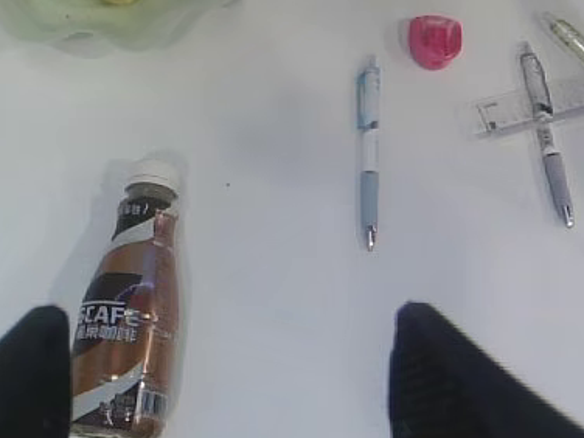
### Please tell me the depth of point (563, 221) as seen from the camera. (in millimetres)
About 578 mm.

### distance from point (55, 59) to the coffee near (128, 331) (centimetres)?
About 20.6 cm.

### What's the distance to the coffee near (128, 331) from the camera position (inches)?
About 16.4 in.

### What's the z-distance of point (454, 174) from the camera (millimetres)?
About 566 mm.

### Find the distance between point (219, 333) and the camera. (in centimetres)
About 48.9 cm.

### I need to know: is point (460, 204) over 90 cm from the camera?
No.

